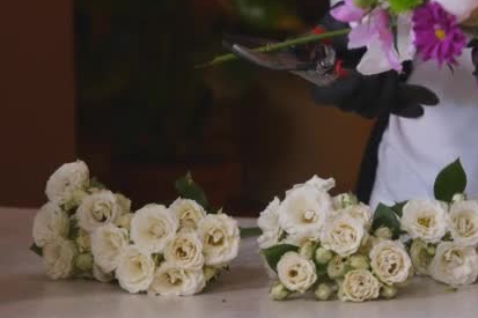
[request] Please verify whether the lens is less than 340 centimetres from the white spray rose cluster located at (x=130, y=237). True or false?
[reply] True.
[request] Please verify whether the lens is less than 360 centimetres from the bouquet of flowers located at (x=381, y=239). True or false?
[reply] True.
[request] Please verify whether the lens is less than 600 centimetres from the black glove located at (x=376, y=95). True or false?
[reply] True.
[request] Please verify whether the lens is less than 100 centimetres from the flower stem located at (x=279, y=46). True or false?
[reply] False.
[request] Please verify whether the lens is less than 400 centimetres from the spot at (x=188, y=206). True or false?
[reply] True.
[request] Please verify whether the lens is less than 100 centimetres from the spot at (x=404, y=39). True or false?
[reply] False.
